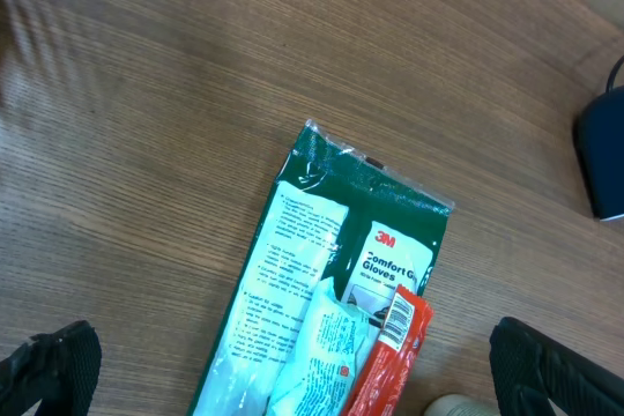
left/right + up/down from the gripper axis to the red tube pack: right by 5.1 centimeters; down by 11.0 centimeters
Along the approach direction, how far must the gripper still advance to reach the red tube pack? 8.0 centimeters
